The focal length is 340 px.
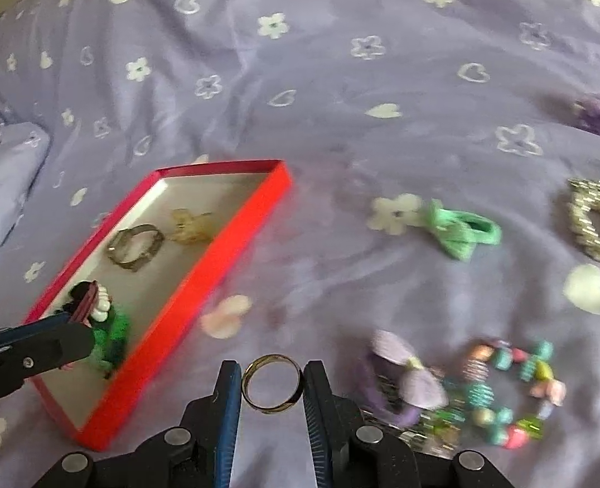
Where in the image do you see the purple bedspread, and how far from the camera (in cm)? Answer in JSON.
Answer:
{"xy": [318, 67], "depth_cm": 43.3}

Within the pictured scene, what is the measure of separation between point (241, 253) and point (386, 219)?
11.8 centimetres

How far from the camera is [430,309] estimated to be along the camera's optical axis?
0.609 feet

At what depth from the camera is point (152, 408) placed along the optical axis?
19.0 centimetres

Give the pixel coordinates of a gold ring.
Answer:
(271, 383)

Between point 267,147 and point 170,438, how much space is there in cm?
34.3

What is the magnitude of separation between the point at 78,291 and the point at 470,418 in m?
0.35

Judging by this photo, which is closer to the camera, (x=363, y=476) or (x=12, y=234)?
(x=363, y=476)

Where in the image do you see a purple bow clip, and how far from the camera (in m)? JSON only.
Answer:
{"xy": [405, 381], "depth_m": 0.146}

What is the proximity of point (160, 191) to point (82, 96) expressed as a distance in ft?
1.14

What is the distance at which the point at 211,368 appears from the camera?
201 millimetres

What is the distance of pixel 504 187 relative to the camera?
8.83 inches

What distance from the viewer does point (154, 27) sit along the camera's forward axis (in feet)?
1.47

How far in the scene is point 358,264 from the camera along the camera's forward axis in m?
0.23

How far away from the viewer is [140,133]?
0.51 metres

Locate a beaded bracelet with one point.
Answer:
[513, 396]

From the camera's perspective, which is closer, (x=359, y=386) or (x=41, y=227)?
(x=359, y=386)

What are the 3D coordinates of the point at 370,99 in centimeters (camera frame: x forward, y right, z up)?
(36.3, 8.2, 16.5)

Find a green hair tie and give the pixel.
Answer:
(463,231)

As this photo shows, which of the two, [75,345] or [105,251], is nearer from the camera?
[75,345]

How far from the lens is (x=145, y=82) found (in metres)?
0.49

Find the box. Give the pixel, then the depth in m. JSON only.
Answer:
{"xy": [240, 245], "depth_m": 0.275}

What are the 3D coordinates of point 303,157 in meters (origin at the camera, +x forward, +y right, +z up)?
(0.339, 0.005, 0.087)
